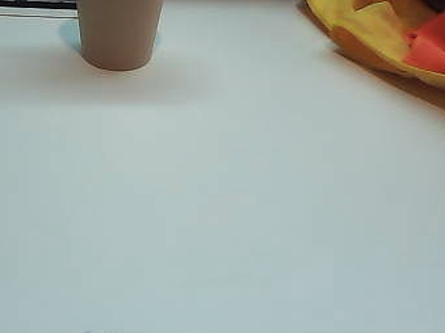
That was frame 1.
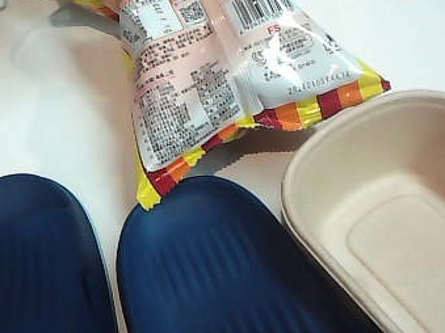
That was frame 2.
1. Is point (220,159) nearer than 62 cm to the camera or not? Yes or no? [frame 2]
Yes
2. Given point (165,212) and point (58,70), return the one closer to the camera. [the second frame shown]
In the depth comparison of point (165,212) and point (58,70), the closer one is point (165,212).
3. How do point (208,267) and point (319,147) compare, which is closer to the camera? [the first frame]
Of point (208,267) and point (319,147), nearest the camera position is point (208,267).
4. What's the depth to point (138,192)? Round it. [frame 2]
Looking through the camera, point (138,192) is about 31 cm away.
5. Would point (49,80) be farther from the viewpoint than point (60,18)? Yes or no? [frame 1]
No
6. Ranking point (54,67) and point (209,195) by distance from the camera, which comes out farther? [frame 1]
Comparing how far point (54,67) and point (209,195) are from the camera, the farther is point (54,67).
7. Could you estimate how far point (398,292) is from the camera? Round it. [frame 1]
The distance from the camera to point (398,292) is 30 cm.
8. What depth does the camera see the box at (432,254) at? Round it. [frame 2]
The box at (432,254) appears at a camera distance of 31 cm.
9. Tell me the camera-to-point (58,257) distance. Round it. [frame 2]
Point (58,257) appears at a camera distance of 27 cm.
